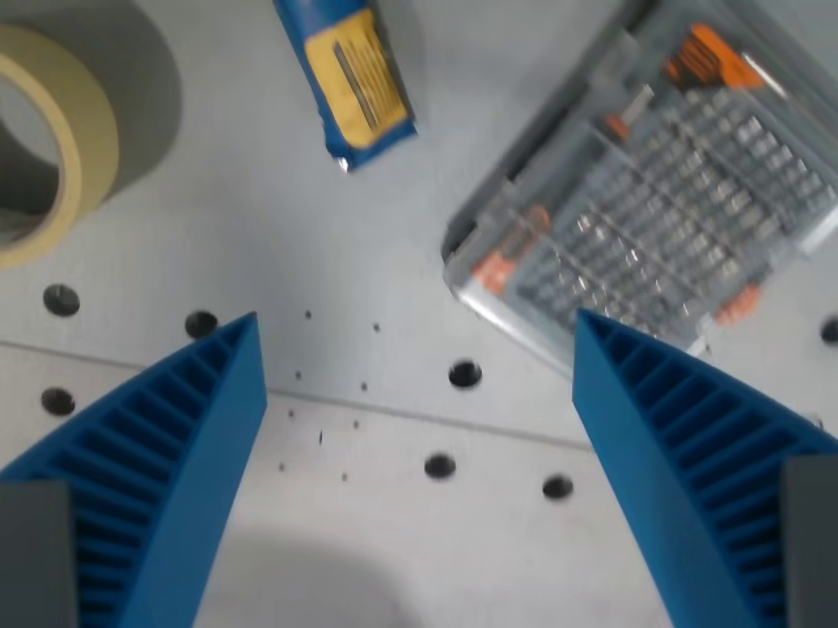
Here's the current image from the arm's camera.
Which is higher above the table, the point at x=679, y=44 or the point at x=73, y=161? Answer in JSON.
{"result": "point at x=73, y=161"}
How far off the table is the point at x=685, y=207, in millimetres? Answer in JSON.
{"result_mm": 18}
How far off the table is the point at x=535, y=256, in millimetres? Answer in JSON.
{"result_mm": 18}
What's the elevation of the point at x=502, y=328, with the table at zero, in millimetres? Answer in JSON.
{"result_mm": 16}
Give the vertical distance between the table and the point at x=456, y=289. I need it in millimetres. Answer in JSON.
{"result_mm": 16}
